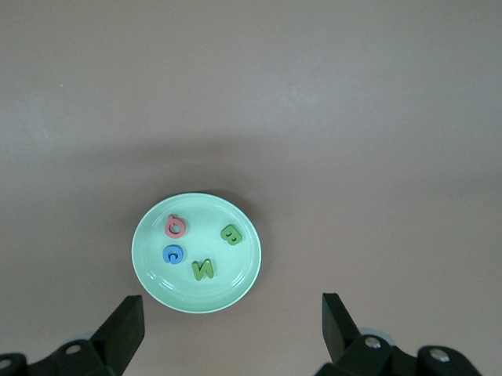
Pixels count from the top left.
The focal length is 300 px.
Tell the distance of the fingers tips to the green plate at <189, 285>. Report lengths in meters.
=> 0.360 m
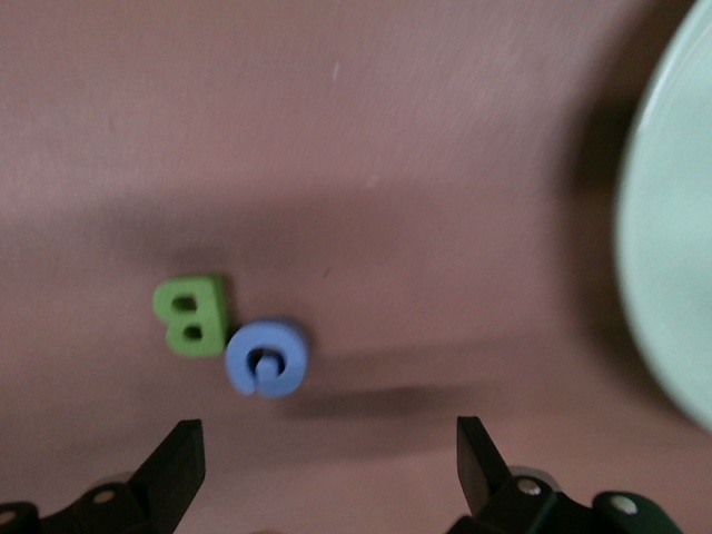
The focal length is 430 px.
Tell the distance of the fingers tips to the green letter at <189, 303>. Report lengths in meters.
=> 0.072 m
